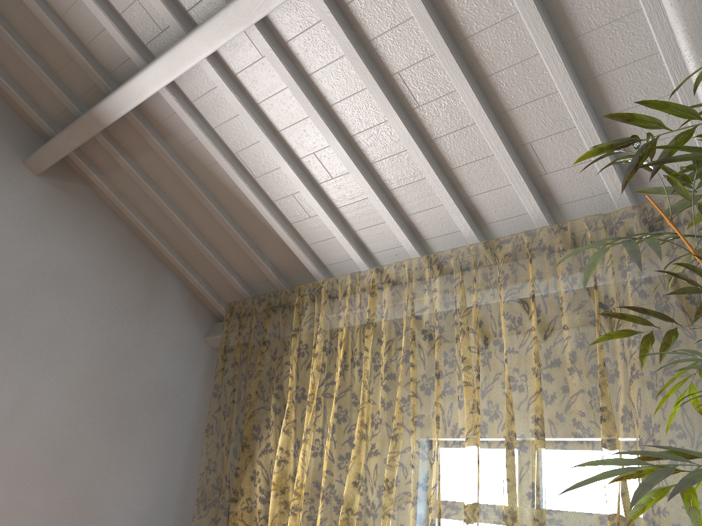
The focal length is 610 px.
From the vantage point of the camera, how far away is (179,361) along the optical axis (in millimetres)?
5133

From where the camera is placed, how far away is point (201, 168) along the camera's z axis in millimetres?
4159

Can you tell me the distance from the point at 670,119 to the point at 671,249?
7719 mm

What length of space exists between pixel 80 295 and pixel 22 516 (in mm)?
1556

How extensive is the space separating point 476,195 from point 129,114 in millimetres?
2292

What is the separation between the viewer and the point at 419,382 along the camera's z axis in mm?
12549

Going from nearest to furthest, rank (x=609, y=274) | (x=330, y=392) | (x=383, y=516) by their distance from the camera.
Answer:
(x=609, y=274) → (x=330, y=392) → (x=383, y=516)

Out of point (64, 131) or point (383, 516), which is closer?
point (64, 131)

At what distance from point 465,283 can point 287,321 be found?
15.1ft

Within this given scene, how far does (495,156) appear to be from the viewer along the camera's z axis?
10.4ft

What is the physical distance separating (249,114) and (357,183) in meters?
0.75

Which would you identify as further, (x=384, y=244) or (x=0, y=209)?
(x=0, y=209)

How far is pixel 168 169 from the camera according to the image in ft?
14.1

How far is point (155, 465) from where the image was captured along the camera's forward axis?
480 cm

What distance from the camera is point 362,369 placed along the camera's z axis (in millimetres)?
13595

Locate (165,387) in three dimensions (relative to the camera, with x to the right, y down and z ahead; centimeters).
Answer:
(-152, 103, 499)

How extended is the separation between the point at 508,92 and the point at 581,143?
432 mm

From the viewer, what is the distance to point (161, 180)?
4423 mm

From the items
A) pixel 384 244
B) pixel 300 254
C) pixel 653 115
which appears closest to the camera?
pixel 653 115

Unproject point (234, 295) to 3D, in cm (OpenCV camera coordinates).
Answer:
(-99, 27, 513)

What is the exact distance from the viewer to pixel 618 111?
276cm

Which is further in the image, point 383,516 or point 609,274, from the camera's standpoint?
point 383,516

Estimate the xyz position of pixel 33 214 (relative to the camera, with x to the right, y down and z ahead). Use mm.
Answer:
(-2332, -355, 4471)
